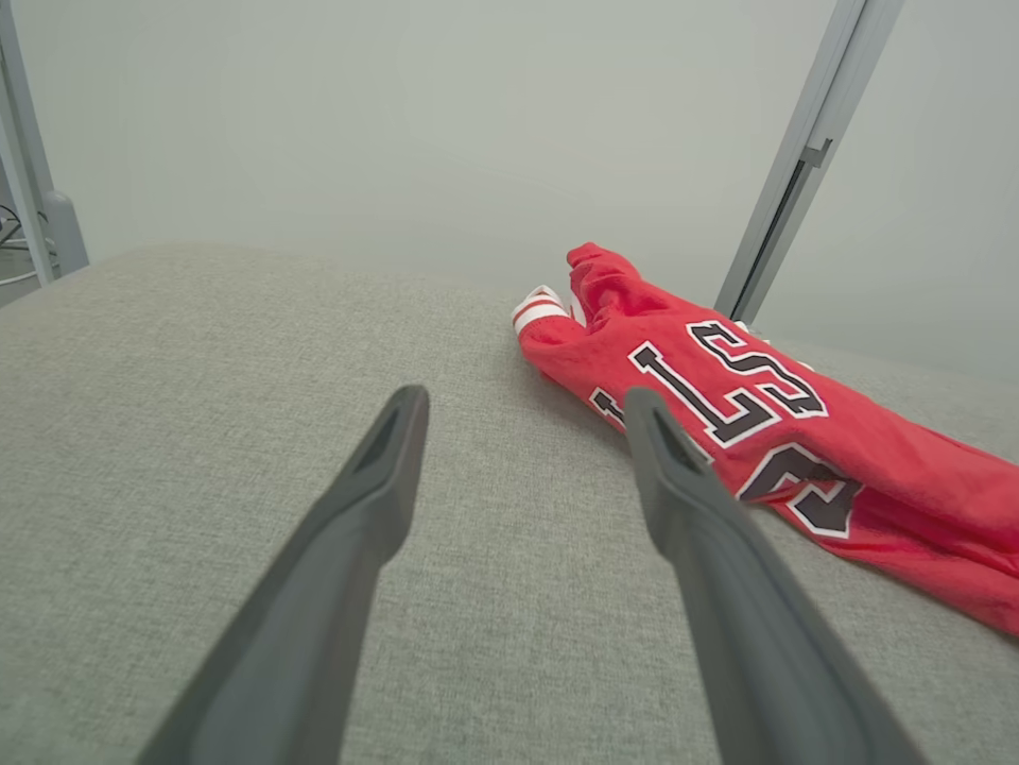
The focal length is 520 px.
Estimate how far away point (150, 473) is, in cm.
21.5
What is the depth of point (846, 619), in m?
0.210
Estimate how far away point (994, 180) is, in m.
0.631
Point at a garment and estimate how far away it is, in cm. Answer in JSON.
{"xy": [985, 532], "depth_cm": 22.6}
